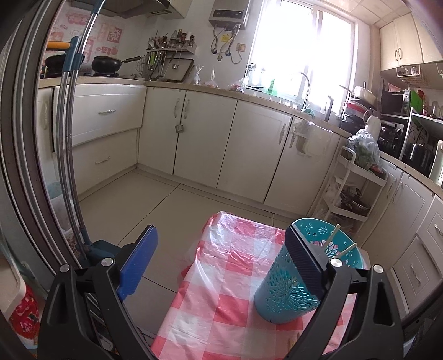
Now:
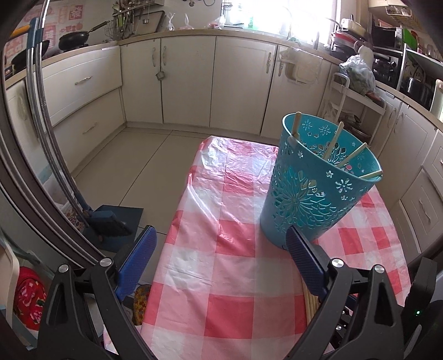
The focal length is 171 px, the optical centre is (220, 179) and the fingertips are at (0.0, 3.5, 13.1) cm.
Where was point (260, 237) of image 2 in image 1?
[252, 312]
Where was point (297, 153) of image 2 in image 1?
[294, 264]
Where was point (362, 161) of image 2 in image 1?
[350, 258]
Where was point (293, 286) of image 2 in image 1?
[274, 351]
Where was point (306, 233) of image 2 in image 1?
[292, 314]
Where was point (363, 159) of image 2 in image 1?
[351, 256]
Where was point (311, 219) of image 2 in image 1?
[296, 306]
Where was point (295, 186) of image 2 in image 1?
[288, 284]
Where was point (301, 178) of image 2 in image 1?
[294, 280]
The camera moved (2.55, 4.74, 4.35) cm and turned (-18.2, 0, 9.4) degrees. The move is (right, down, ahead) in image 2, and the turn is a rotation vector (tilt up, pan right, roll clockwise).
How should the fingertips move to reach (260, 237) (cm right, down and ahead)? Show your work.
Match in image 1: (252, 312)
Lens distortion: too large to triangulate
Depth by eye ~ 23.5 cm
Right of the camera ~ 5.9 cm
Down from the camera ~ 8.5 cm
Offset = (right, down, depth) - fingertips = (5.9, 8.5, 23.5) - (0.0, 3.5, 13.1) = (5.9, 5.0, 10.4) cm
Between the fingers? no
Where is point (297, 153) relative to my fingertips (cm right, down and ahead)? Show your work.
Match in image 1: (294, 264)
Lens distortion: too large to triangulate
Depth by eye ~ 13.5 cm
Right of the camera ~ 6.6 cm
Down from the camera ~ -2.3 cm
Offset = (right, down, depth) - fingertips = (6.6, -2.3, 13.5) - (0.0, 3.5, 13.1) = (6.6, -5.8, 0.4) cm
Between the fingers? no
